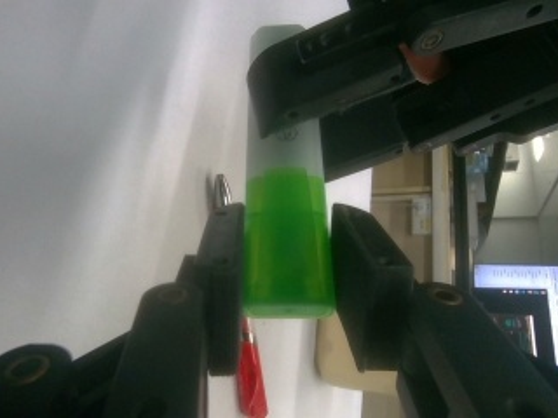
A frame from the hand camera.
Q: dist the green cap located at (286, 253) to the point at (485, 87)? Use cm. Reply in plain English.
A: roughly 9.6 cm
Q: Tell me which of the point at (269, 323) and the green cap located at (286, 253) sits nearer to the lens. Reply in plain English.
A: Going with the green cap located at (286, 253).
Q: Which of the point at (530, 319) and the point at (553, 241) is at the front, depth-wise? Reply in plain English.
A: The point at (530, 319) is closer to the camera.
